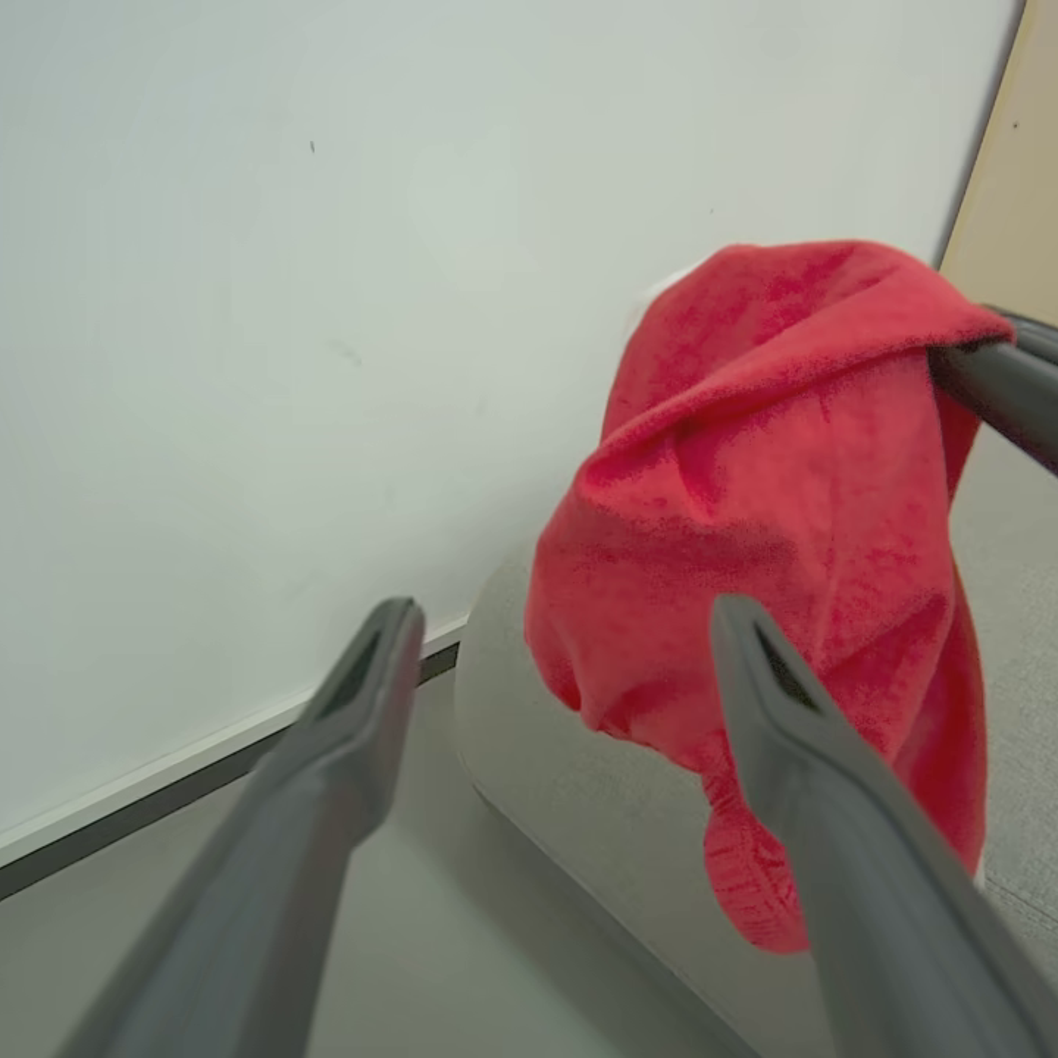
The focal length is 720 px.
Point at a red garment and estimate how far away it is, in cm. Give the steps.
Location: (767, 475)
Opposite edges: (532, 581), (964, 604)
Size in the image = √((964 - 532)² + (604 - 581)²) = 433 px
True size ≈ 10.3 cm
Depth = focal length × true size / size in the image = 720 × 10.3 / 433 = 17.1 cm
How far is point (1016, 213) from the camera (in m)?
1.438
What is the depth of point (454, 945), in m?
0.652
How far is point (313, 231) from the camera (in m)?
0.590
